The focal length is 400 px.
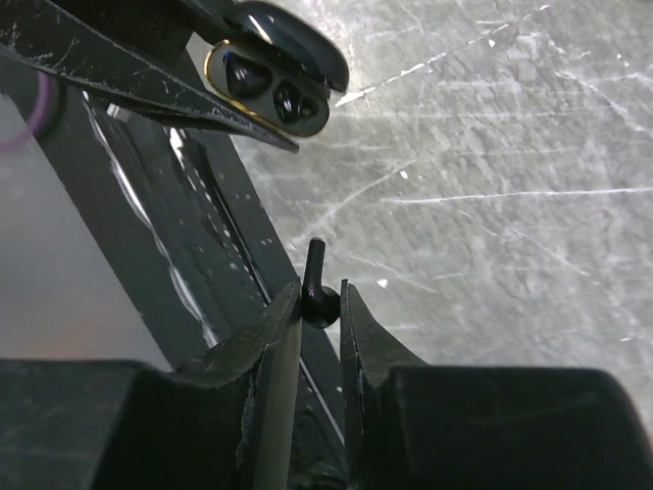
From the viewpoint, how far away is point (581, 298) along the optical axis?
1.332ft

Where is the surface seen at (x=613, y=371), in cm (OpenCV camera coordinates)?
(29.6, 13.6, 42.0)

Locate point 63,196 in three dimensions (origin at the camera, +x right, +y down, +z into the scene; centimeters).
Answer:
(-25.4, -4.3, 37.3)

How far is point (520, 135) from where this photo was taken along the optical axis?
14.90 inches

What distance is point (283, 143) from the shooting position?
0.618ft

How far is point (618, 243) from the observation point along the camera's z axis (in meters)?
0.398

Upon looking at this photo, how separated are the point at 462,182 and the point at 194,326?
0.296 m

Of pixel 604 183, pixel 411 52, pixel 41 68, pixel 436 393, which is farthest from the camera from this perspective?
pixel 604 183

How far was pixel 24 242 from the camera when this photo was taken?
380mm

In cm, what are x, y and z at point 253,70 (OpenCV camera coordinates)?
(-3.2, -6.7, 15.7)

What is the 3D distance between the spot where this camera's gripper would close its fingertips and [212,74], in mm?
96

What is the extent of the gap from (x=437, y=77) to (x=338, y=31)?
99 millimetres

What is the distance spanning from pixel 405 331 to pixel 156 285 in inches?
9.82

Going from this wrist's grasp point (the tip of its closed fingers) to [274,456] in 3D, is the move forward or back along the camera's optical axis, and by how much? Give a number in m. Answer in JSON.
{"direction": "back", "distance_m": 0.069}

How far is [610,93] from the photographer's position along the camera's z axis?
375 millimetres

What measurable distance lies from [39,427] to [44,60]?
14.1cm

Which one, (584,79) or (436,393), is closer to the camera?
(436,393)

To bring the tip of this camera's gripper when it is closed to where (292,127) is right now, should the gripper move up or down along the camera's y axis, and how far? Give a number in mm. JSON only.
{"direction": "up", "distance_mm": 67}

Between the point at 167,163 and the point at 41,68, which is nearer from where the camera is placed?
the point at 41,68

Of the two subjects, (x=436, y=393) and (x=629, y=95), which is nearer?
(x=436, y=393)

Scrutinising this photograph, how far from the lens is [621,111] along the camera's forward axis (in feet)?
1.239

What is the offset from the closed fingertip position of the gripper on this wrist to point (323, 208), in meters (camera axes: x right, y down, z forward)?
(-0.004, -0.051, 0.235)

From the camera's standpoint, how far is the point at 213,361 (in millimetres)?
77

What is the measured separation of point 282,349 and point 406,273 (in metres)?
0.318

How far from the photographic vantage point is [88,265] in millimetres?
384

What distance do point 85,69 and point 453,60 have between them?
320 millimetres

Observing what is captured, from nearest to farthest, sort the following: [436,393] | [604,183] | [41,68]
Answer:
[436,393] < [41,68] < [604,183]
